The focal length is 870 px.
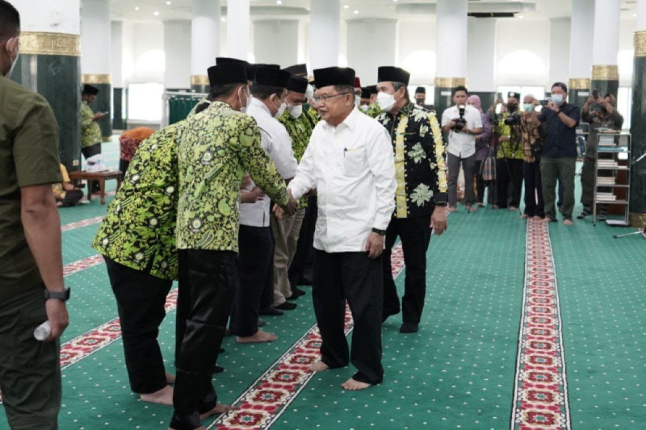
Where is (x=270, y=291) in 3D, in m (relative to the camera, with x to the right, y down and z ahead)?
(-0.31, 0.45, 5.17)

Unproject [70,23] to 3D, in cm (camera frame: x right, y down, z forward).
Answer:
(-281, -213, 974)

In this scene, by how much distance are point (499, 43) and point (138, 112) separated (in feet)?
41.5

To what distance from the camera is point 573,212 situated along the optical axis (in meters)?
10.4

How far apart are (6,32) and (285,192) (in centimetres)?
150

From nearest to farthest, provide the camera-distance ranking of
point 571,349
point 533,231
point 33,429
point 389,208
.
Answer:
point 33,429, point 389,208, point 571,349, point 533,231

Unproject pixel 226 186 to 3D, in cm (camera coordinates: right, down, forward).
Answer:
(-34, -10, 310)

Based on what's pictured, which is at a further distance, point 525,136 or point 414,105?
point 525,136

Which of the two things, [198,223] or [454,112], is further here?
[454,112]

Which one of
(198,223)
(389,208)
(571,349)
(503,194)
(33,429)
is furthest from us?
(503,194)

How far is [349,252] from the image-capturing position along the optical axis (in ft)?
12.4

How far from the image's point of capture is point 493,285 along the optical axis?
6199 millimetres

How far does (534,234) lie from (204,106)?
5.72m

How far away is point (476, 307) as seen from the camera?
18.0 ft

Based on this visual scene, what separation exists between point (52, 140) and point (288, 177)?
8.50ft

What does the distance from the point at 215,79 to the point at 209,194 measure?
1.73 feet

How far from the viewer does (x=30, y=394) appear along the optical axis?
2.25 meters

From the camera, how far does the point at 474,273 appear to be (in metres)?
6.66

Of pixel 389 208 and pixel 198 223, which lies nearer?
pixel 198 223

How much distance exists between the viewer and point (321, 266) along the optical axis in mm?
3912

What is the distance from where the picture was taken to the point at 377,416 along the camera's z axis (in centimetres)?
347

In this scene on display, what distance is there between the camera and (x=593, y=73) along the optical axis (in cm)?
1598

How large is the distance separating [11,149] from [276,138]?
8.24 ft
